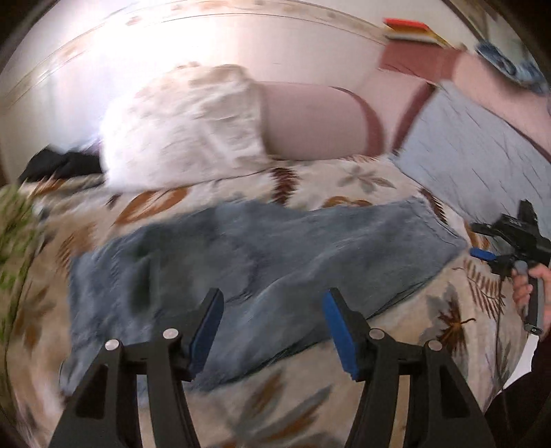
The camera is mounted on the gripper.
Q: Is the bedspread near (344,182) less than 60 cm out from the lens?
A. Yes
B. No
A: A. Yes
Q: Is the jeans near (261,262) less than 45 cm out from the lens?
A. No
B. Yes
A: B. Yes
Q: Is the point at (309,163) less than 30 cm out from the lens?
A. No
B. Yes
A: A. No
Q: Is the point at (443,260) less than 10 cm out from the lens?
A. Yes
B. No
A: B. No
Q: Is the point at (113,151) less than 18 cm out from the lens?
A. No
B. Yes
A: A. No
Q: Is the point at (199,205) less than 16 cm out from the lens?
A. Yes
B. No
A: B. No
